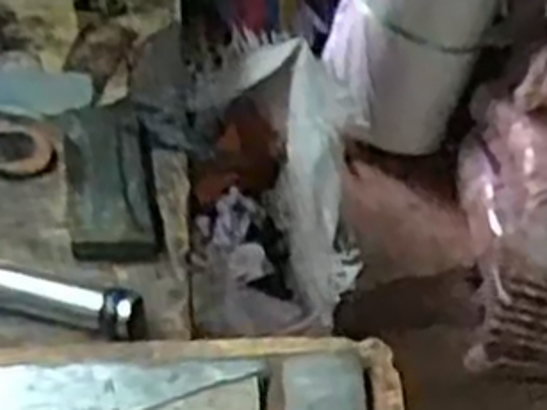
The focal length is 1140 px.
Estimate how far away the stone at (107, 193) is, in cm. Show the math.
Endpoints: (101, 106), (118, 263)
Actual span ≈ 10.6 cm
Span in pixels = √((118 − 101)² + (263 − 106)²) = 158 px
Distance = focal length × actual span / span in pixels = 1140 × 10.6 / 158 = 76.5 cm
